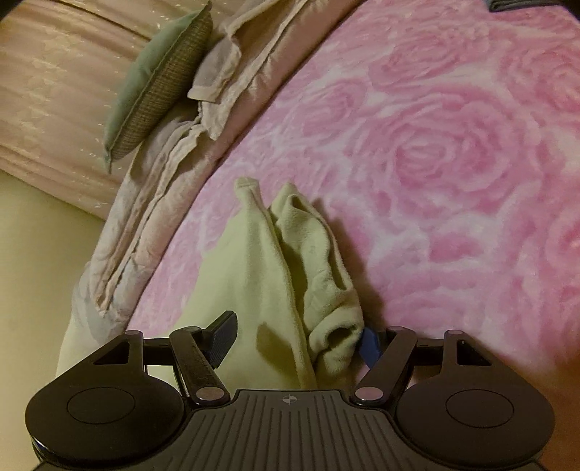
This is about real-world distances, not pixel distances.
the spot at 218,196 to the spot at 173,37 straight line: 328 mm
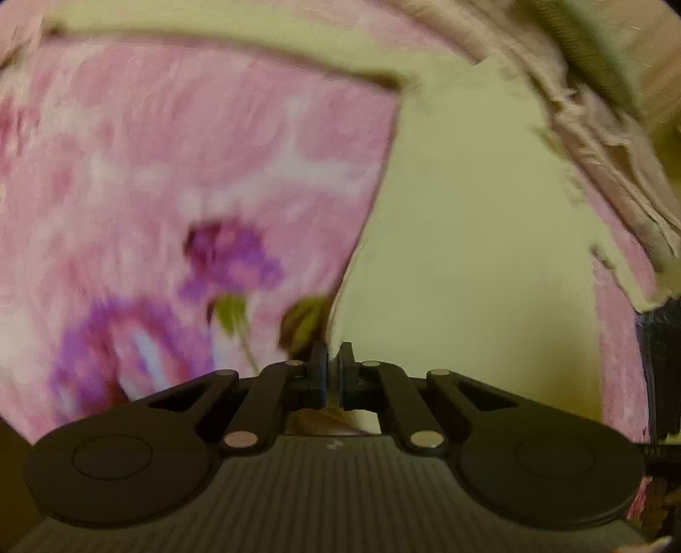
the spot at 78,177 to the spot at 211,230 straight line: 102 mm
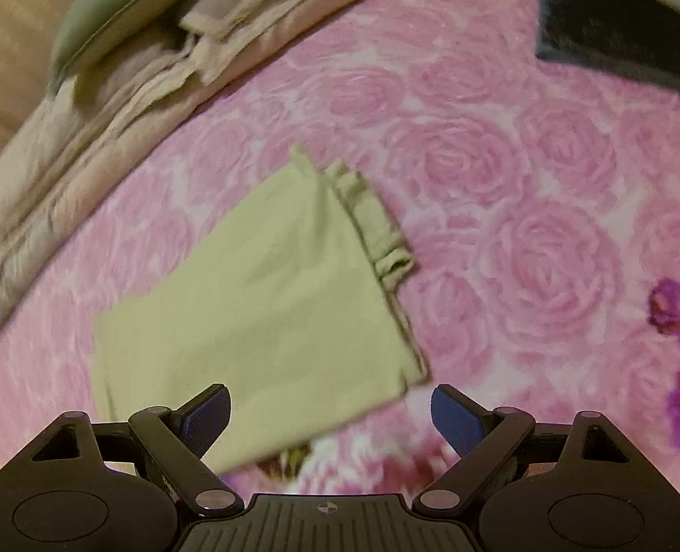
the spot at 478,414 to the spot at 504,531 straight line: 52 mm
